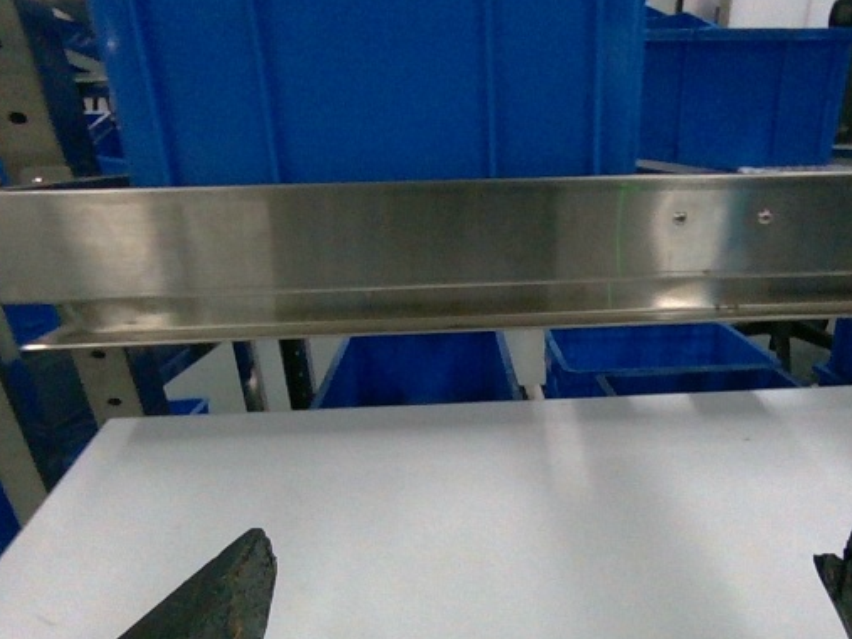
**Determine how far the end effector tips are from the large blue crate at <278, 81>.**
392 mm.

